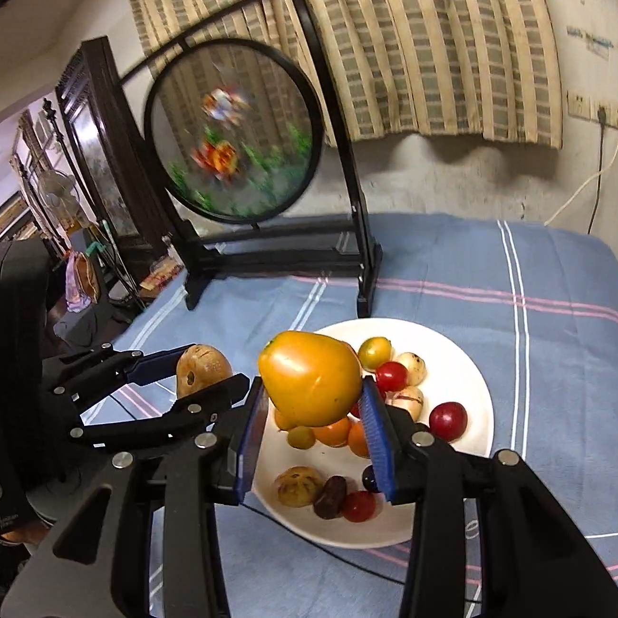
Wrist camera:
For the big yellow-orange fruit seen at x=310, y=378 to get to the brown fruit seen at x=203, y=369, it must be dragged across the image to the left.
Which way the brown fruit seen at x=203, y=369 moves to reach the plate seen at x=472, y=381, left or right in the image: right.
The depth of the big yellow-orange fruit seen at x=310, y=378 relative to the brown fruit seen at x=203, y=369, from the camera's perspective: closer.
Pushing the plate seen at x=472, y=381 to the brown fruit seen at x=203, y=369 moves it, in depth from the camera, closer
